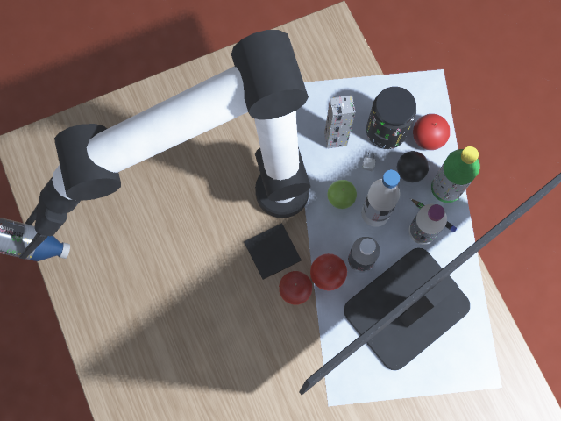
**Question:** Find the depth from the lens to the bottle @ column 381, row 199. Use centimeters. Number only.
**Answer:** 140

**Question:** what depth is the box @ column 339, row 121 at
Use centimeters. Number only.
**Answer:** 146

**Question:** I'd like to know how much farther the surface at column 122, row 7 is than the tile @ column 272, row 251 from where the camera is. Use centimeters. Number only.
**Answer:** 101

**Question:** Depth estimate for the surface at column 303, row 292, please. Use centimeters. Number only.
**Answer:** 146

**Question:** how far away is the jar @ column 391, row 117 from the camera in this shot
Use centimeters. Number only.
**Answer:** 147

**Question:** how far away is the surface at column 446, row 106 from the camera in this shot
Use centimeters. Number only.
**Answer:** 163

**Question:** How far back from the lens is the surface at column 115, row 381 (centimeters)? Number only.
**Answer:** 146

